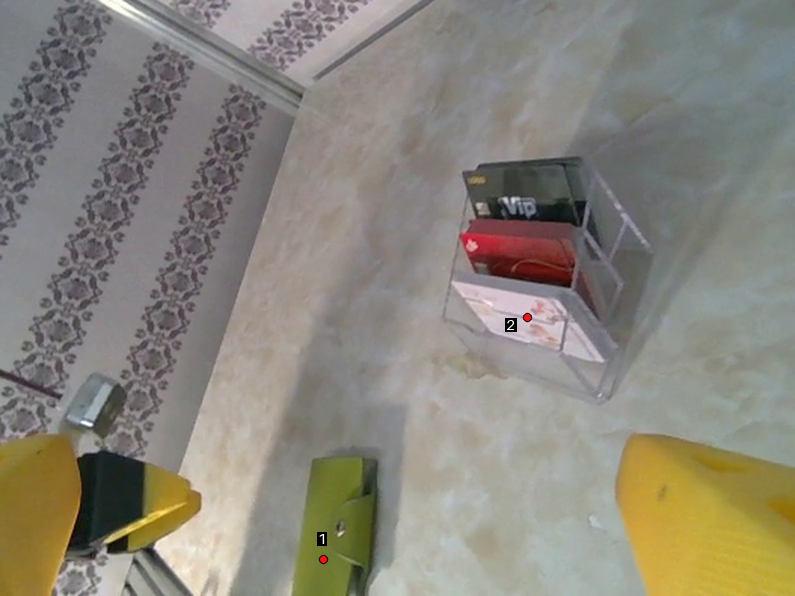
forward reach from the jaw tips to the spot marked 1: 23 cm
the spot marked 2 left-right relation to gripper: right
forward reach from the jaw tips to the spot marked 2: 23 cm
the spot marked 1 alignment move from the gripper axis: 2 cm left / 34 cm down
